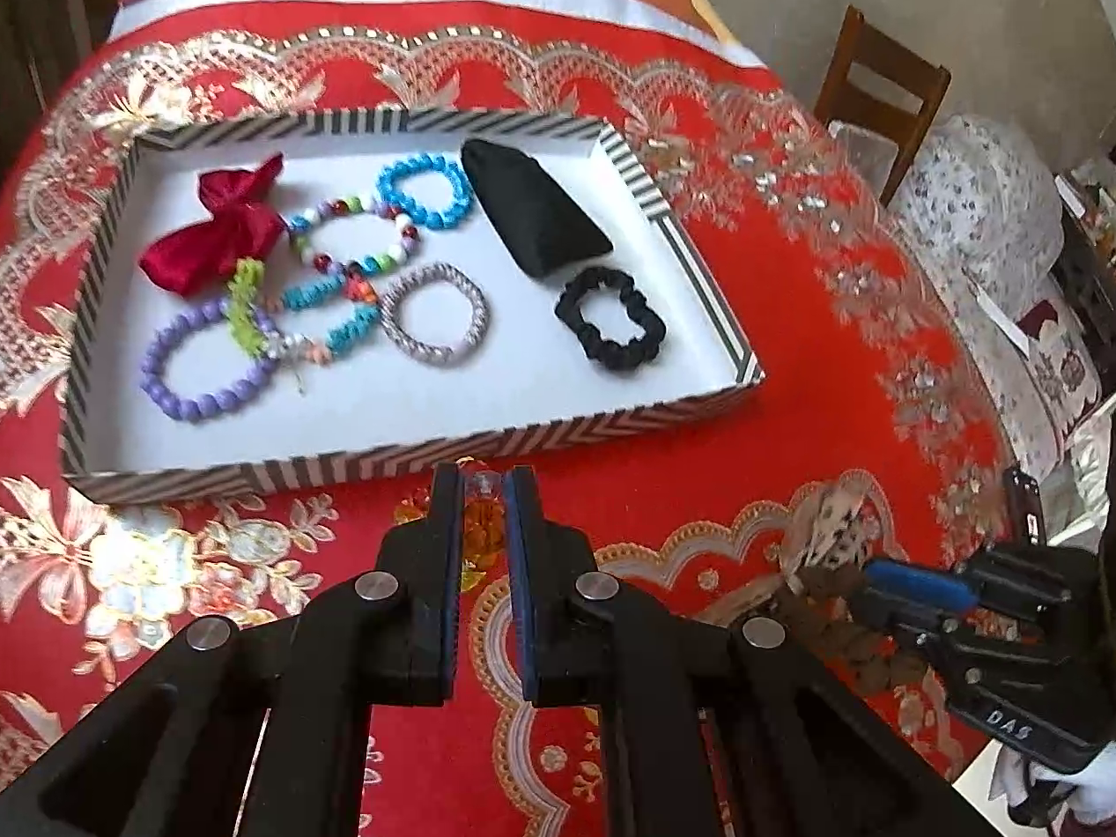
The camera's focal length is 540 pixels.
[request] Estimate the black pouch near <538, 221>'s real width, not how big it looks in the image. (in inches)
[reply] It measures about 1.8 in.
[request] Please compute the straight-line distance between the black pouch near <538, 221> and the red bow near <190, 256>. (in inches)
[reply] About 7.4 in.
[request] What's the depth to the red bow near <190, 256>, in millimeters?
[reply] The red bow near <190, 256> sits about 243 mm away.
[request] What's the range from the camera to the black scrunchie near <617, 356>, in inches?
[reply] It's about 10.7 in away.
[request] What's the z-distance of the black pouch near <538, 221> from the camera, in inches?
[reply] The black pouch near <538, 221> sits about 11.6 in away.
